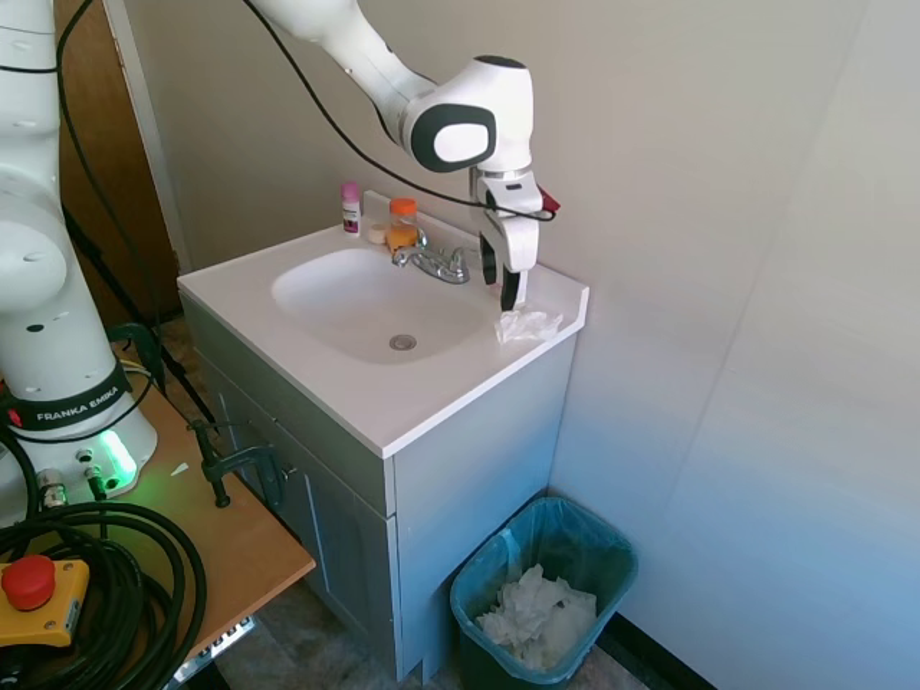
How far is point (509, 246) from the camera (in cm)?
74.5
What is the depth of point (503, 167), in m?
0.74
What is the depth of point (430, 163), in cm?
69.5
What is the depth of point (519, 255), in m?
0.76
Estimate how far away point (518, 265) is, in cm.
76.2
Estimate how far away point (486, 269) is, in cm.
91.9
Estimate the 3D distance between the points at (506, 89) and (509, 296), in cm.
29.1
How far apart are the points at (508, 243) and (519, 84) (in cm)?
19.4
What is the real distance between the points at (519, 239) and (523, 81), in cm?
19.2
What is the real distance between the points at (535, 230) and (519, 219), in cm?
2.7
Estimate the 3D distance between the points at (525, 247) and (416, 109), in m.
0.22
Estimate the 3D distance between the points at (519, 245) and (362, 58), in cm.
30.6
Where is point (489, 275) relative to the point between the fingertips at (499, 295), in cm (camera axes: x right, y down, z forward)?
-1.5, -3.5, 2.1
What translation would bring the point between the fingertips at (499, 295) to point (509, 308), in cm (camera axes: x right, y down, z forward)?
1.3, 2.4, -3.9
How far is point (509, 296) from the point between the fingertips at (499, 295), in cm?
5.9
